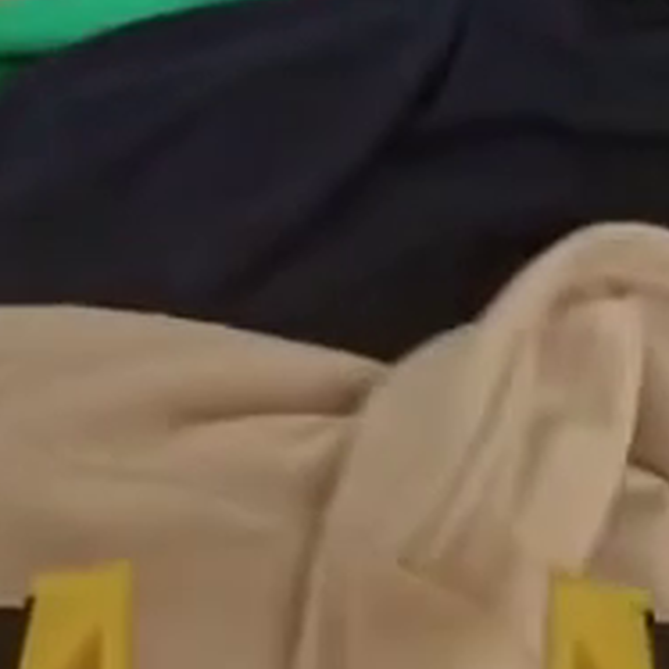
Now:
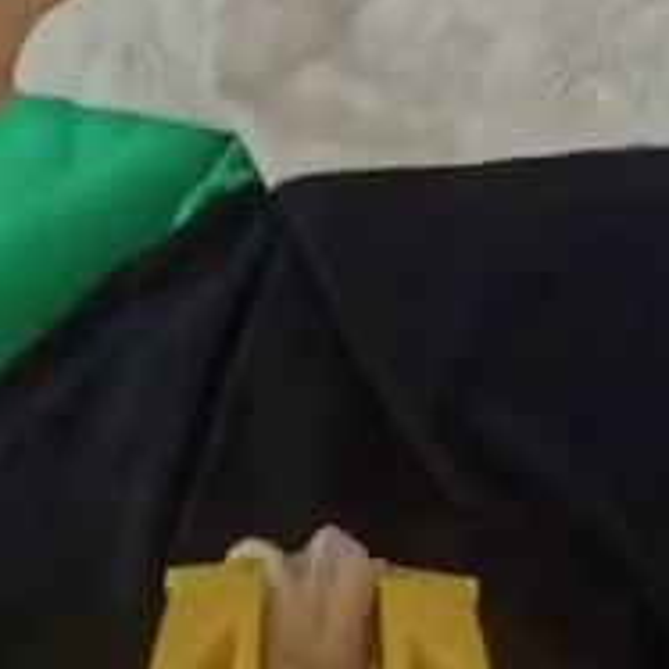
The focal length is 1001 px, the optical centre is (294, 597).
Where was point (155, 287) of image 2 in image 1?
out of view
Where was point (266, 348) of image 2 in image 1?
out of view
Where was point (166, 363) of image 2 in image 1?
out of view
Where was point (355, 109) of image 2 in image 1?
out of view
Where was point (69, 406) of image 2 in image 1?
out of view
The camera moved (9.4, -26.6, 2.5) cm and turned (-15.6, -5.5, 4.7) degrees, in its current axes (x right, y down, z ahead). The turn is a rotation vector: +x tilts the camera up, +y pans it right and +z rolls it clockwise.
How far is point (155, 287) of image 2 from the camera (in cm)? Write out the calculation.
Match in image 1: out of view, so can't triangulate
Depth ≈ 22.2 cm
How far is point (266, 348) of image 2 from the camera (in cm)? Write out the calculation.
Match in image 1: out of view, so can't triangulate
Depth ≈ 20.6 cm
